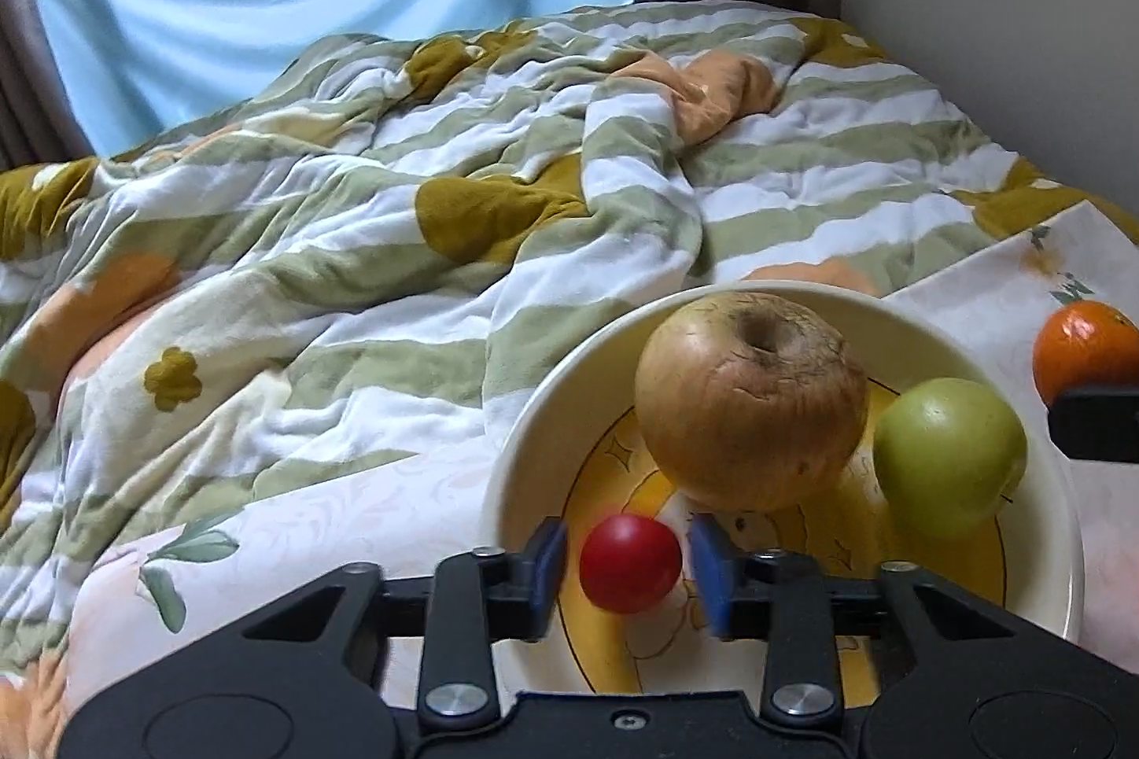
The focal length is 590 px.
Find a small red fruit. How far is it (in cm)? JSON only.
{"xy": [631, 556], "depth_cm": 16.3}
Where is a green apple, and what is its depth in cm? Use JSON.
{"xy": [950, 443], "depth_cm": 15.5}
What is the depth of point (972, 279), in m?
0.274
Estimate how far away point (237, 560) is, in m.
0.191
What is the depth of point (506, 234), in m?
0.523
